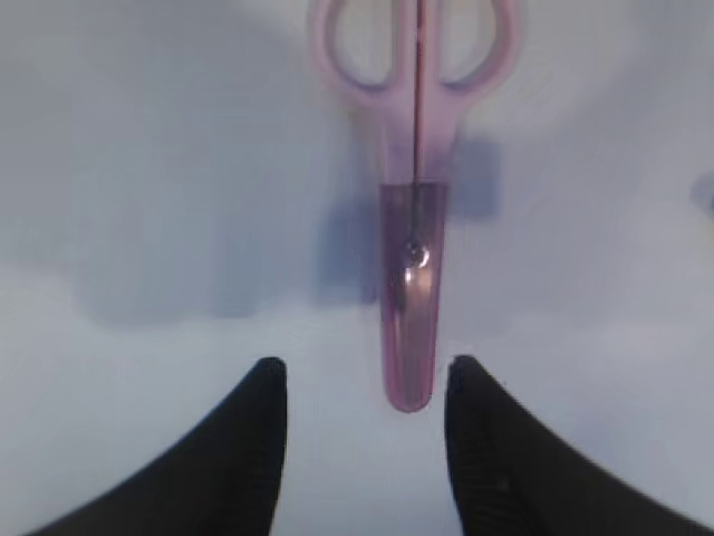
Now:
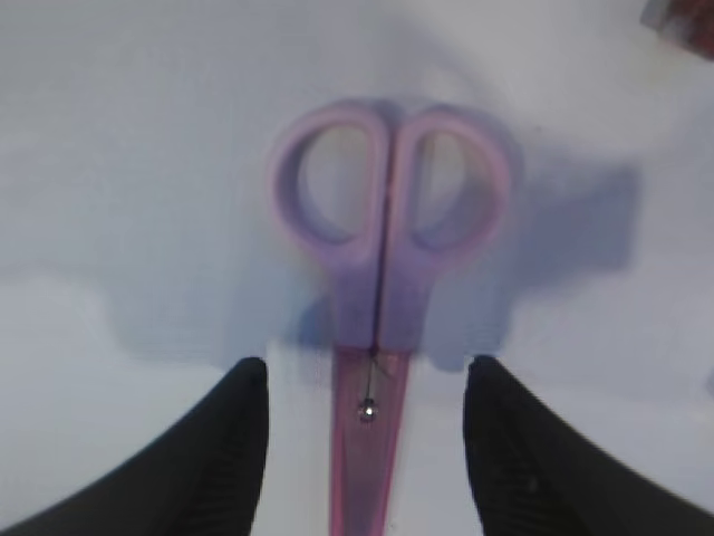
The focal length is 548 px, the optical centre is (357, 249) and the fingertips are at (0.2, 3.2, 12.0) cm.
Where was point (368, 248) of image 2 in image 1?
[405, 90]
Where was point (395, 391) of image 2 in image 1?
[436, 227]
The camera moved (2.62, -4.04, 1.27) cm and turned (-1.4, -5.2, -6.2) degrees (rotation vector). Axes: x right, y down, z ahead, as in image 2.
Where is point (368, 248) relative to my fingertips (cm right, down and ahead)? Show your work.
Match in image 1: (405, 90)
Lens distortion: small
With the camera's turn undone = (405, 90) rotated by (1.4, 5.2, 6.2) degrees = (474, 82)
Parallax in y = 82 − 248 = -166 px
Pixels from centre = 82 − 249 = -167 px
Depth = (focal length × move down − pixels from centre × move ahead) ÷ parallax = (548 × (-4.04) − (-167) × 1.27) ÷ (-166) = (-2213.92 − (-212.09)) ÷ (-166) = -2001.83 ÷ (-166) = 12.1 cm
Right of the camera = (x − centre x) × depth ÷ focal length = (368 − 357) × 12.1 ÷ 548 = 0.2 cm
Down from the camera = (y − centre y) × depth ÷ focal length = (248 − 249) × 12.1 ÷ 548 = 0.0 cm
From the fingertips = (right, down, depth) − fingertips = (0.2, 0.0, 12.1) − (0.2, 3.2, 12.0) = (0.0, -3.2, 0.1) cm
Between the fingers? no
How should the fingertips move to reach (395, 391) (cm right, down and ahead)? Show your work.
Match in image 1: (436, 227)
Lens distortion: small
With the camera's turn undone = (436, 227) rotated by (1.4, 5.2, 6.2) degrees = (490, 225)
Parallax in y = 225 − 391 = -166 px
Pixels from centre = 225 − 249 = -24 px
Depth = (focal length × move down − pixels from centre × move ahead) ÷ parallax = (548 × (-4.04) − (-24) × 1.27) ÷ (-166) = (-2213.92 − (-30.48)) ÷ (-166) = -2183.44 ÷ (-166) = 13.2 cm
Right of the camera = (x − centre x) × depth ÷ focal length = (395 − 357) × 13.2 ÷ 548 = 0.9 cm
Down from the camera = (y − centre y) × depth ÷ focal length = (391 − 249) × 13.2 ÷ 548 = 3.4 cm
From the fingertips = (right, down, depth) − fingertips = (0.9, 3.4, 13.2) − (0.2, 3.2, 12.0) = (0.7, 0.2, 1.2) cm
Between the fingers? maybe
